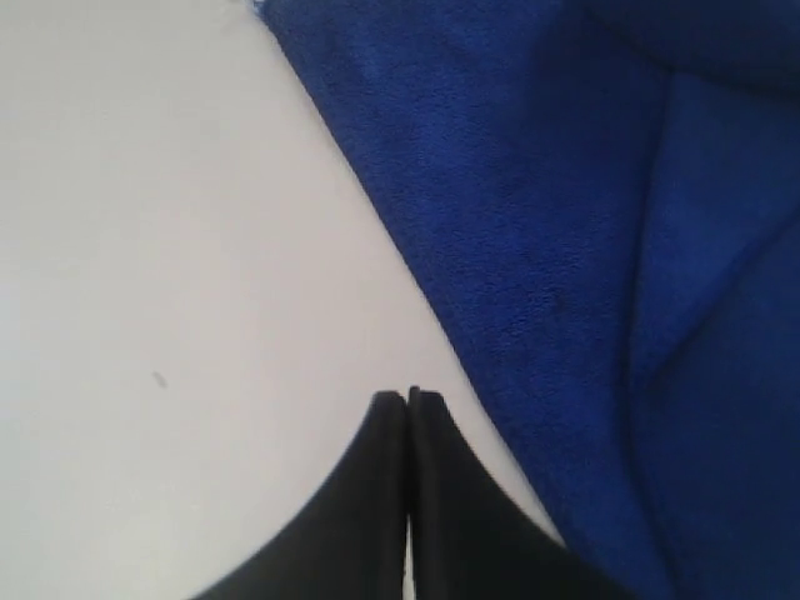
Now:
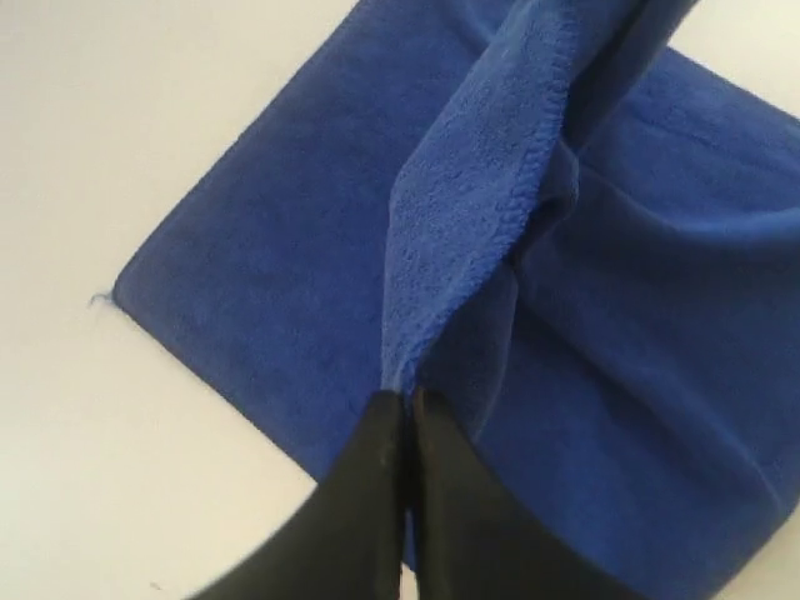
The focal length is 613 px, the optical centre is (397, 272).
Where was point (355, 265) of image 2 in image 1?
[588, 88]
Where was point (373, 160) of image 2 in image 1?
out of view
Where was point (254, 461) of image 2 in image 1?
[369, 263]
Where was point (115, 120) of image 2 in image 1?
out of view
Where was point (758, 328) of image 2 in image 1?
out of view
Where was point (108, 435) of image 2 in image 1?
[192, 157]
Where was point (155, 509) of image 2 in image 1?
[219, 266]
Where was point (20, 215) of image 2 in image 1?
out of view
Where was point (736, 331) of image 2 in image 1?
out of view
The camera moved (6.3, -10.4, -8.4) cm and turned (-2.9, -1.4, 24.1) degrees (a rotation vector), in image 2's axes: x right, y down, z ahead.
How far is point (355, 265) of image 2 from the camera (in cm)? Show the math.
In image 1: (588, 88)
Lens distortion: small
Without the rotation = (588, 88) rotated by (2.9, 1.4, -24.1) degrees = (507, -14)
Disparity in y = -14 - 265 = -279 px
Pixels from centre = -14 - 272 = -286 px
Depth = (focal length * move down - pixels from centre * move ahead) / disparity = (613 * (-10.4) - (-286) * (-8.4)) / (-279) = (-6375.2 - 2402.4) / (-279) = -8777.6 / (-279) = 31.5 cm
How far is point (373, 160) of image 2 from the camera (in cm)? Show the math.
In image 1: out of view, so can't triangulate
Depth: about 33.0 cm
